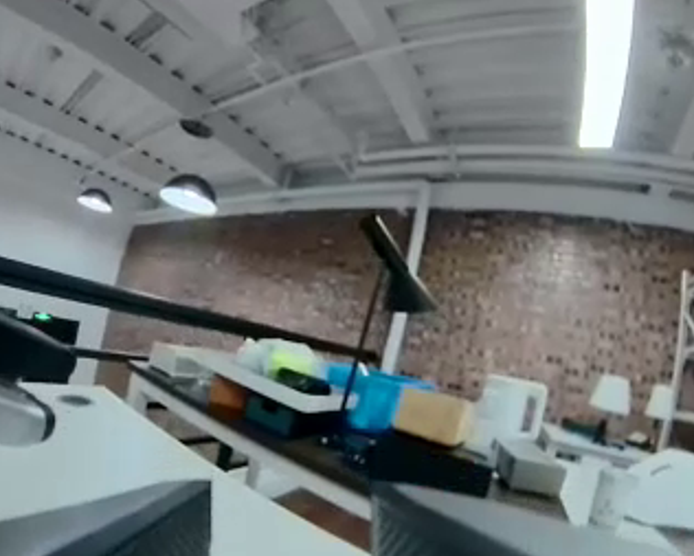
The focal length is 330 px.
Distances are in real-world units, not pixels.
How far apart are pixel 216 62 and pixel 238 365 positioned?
277.2cm

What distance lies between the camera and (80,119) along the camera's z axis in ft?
10.700

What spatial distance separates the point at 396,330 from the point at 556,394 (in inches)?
52.42

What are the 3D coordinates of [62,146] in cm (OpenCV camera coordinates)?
(-414.2, -218.4, 378.0)

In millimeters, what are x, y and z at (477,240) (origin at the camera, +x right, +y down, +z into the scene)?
(1118, -331, 2836)

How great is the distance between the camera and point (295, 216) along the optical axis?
386.0 cm

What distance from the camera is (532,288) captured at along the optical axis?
8.281 ft

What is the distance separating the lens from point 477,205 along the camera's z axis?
9.520 ft

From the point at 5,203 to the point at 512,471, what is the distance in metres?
6.288

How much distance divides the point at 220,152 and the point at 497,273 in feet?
11.097

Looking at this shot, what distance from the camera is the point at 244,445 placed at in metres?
0.614

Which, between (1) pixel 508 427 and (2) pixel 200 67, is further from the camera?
(2) pixel 200 67

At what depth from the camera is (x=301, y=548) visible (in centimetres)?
25.2

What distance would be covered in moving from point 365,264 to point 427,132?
129.6 centimetres

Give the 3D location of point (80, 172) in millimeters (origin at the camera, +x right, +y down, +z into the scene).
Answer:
(-4301, -1929, 4355)

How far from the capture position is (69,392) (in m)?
0.442

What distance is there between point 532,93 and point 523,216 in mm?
968

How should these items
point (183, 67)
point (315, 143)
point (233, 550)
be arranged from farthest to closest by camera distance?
point (315, 143) > point (183, 67) > point (233, 550)

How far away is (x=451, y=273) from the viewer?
9.348 feet

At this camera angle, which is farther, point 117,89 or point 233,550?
point 117,89

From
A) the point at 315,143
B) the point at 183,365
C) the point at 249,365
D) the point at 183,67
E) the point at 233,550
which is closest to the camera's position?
the point at 233,550

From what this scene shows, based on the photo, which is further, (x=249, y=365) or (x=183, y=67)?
(x=183, y=67)

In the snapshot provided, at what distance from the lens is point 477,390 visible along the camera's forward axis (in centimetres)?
246.6
